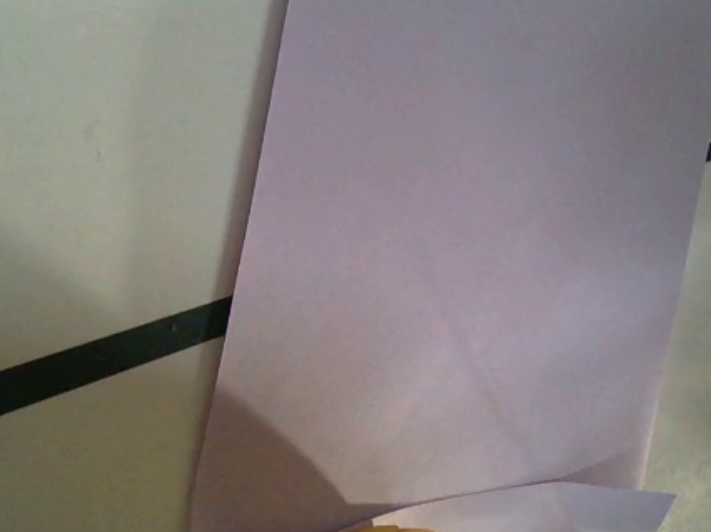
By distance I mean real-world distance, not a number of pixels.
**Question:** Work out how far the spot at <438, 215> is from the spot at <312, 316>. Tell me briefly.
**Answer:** My estimate is 0.024 m.

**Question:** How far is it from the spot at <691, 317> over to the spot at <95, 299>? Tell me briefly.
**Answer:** Looks like 0.129 m.

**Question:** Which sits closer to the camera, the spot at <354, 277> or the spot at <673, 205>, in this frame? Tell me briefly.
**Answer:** The nearer one is the spot at <354, 277>.

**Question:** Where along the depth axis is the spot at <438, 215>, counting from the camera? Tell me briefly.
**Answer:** Somewhere near 0.093 m.

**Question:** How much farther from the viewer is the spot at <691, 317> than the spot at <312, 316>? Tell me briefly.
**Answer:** The spot at <691, 317> is 0.064 m farther back.

